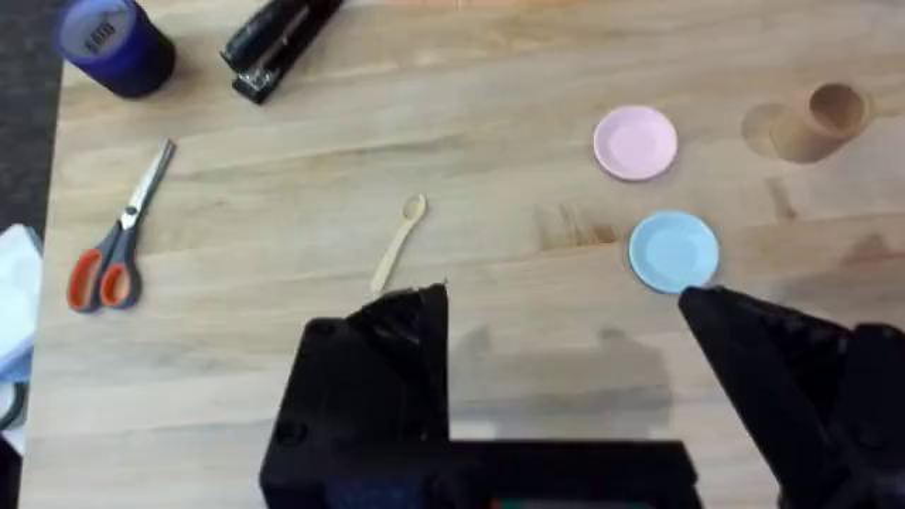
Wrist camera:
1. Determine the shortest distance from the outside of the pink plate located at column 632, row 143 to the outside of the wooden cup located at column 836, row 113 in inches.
3.2
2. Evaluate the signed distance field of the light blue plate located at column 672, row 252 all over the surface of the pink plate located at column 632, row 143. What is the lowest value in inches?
1.4
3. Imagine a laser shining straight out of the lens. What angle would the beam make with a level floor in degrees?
74
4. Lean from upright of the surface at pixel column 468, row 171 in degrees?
90
